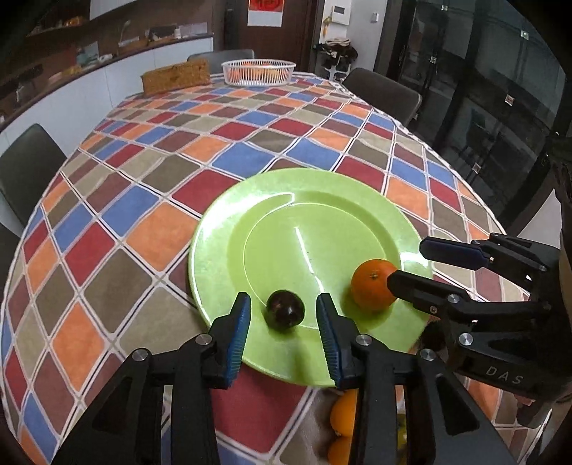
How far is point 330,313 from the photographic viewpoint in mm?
100

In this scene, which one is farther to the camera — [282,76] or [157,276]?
[282,76]

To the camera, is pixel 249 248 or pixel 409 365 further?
pixel 249 248

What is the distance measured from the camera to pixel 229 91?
0.524 metres

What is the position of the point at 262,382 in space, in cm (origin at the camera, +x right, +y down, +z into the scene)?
(-1.5, 9.8, 13.2)

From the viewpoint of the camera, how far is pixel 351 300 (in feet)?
0.560

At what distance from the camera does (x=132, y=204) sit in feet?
0.733

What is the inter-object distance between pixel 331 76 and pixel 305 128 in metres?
1.801

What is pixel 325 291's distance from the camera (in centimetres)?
17.5

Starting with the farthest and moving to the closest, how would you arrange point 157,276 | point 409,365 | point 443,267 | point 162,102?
point 162,102 > point 443,267 > point 157,276 > point 409,365

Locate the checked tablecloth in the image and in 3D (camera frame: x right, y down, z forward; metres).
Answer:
(150,200), at (-0.161, -0.051, 0.228)

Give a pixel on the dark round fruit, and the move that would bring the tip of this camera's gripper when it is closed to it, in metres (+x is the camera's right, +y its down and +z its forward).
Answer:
(285, 309), offset (0.001, 0.009, 0.010)

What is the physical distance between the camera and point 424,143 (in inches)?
16.36

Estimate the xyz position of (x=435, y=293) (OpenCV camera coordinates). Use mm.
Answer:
(84, 28, 98)

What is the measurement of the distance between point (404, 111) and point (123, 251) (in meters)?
0.693

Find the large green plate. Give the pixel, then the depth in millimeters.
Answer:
(311, 215), 223 millimeters

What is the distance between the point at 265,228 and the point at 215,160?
5.84 inches

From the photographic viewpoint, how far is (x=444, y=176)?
0.337 m

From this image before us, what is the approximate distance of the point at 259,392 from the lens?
0.417 ft

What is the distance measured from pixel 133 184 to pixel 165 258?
0.150 metres
